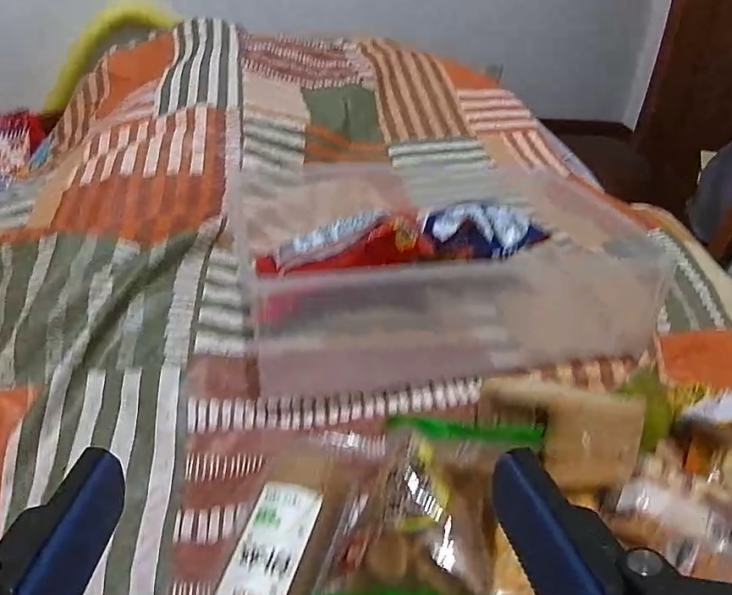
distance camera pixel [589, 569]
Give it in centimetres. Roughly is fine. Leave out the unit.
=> 7
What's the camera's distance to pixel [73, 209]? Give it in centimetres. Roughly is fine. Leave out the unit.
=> 44
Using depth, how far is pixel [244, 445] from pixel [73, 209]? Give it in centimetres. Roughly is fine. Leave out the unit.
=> 33
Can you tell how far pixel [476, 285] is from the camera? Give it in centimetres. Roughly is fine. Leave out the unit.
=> 25
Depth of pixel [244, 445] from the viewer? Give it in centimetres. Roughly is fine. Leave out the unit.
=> 26
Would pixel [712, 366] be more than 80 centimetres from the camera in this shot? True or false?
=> False.
